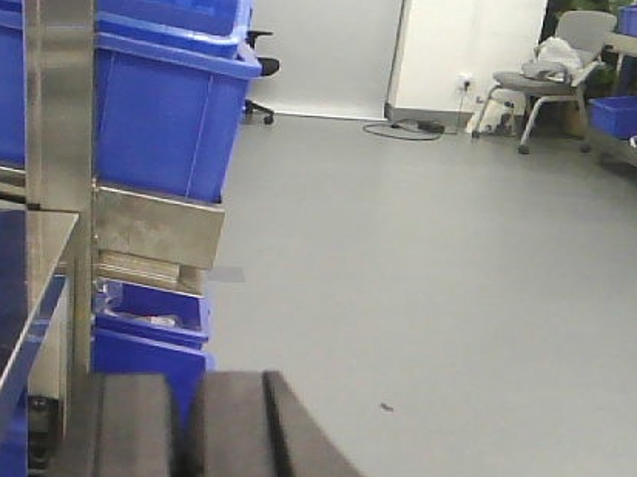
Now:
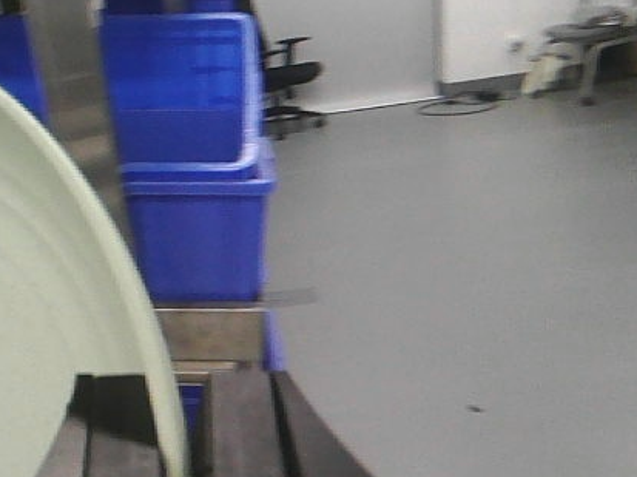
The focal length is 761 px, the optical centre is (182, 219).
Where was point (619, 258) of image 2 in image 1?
[536, 291]
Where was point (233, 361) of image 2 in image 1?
[180, 266]
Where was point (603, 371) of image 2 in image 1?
[509, 389]
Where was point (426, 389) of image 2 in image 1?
[336, 380]
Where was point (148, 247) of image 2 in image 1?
[107, 117]
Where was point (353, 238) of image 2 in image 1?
[284, 230]
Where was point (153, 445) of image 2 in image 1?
on the gripper
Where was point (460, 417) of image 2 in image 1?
[366, 410]
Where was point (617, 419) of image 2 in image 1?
[518, 435]
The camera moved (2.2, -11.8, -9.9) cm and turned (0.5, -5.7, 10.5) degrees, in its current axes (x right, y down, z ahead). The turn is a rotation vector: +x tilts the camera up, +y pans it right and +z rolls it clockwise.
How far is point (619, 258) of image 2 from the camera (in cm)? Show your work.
In image 1: (536, 291)
Lens distortion: small
Corrected for the turn = (536, 291) rotated by (-0.5, 5.7, -10.5) degrees = (641, 225)
Shift in y = 225 - 258 = -33 px
Pixels from centre = 225 - 219 = 6 px
Depth = (focal length * move down - pixels from centre * move ahead) / shift = (761 * (-11.8) - 6 * (-9.9)) / (-33) = (-8979.8 - (-59.4)) / (-33) = -8920.4 / (-33) = 270.3 cm
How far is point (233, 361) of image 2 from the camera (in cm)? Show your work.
In image 1: (180, 266)
Lens distortion: small
Corrected for the turn = (180, 266) rotated by (-0.5, 5.7, -10.5) degrees = (265, 266)
Shift in y = 266 - 361 = -95 px
Pixels from centre = 266 - 219 = 47 px
Depth = (focal length * move down - pixels from centre * move ahead) / shift = (761 * (-11.8) - 47 * (-9.9)) / (-95) = (-8979.8 - (-465.3)) / (-95) = -8514.5 / (-95) = 89.6 cm
